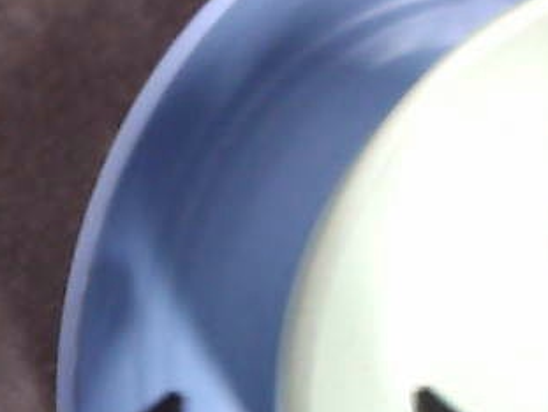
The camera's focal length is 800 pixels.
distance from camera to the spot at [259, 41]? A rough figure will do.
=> Approx. 15 cm
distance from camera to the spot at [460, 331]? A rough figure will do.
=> Approx. 17 cm
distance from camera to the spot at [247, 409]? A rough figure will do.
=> Approx. 16 cm
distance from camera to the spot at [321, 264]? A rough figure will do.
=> Approx. 11 cm
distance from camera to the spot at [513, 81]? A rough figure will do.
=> Approx. 14 cm
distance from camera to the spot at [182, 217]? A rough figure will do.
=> Approx. 15 cm
